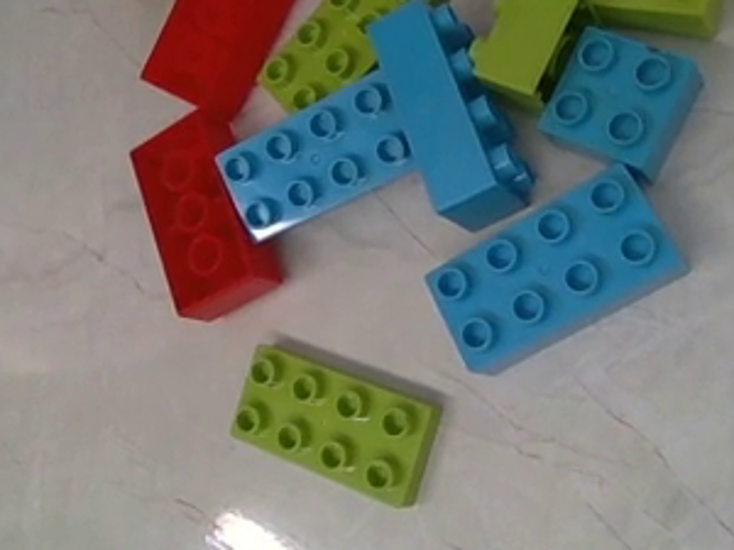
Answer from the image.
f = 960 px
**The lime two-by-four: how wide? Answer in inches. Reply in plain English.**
About 1.4 inches across.

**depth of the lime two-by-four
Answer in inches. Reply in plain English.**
That's 11.6 inches.

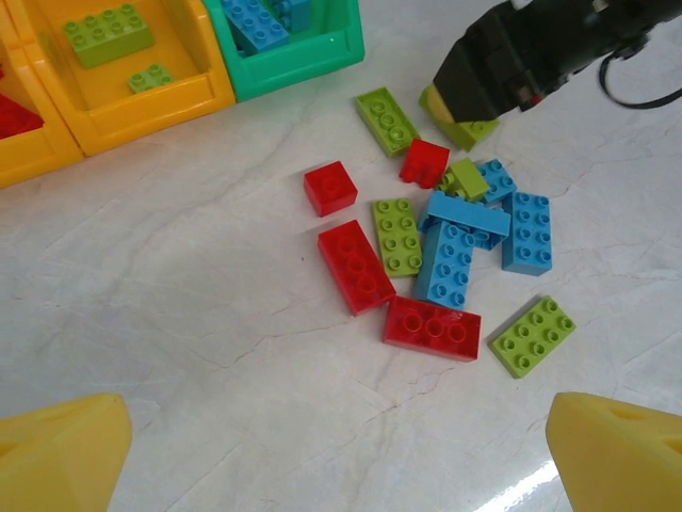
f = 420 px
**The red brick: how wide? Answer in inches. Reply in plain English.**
About 1.3 inches across.

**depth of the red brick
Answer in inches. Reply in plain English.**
That's 11.6 inches.

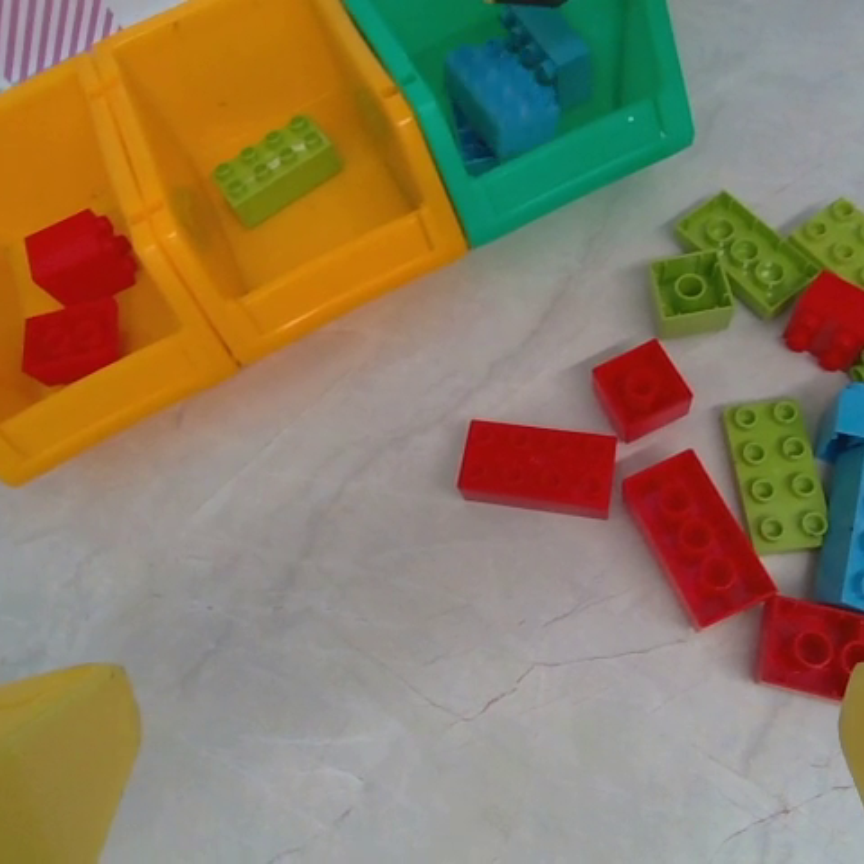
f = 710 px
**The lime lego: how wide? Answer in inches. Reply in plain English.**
About 1.5 inches across.

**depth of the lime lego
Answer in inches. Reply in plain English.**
That's 14.9 inches.

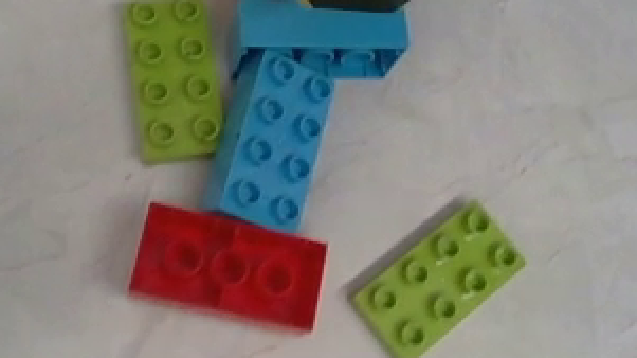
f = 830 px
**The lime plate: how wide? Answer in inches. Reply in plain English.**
About 1.3 inches across.

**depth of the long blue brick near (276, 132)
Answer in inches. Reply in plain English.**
That's 11.7 inches.

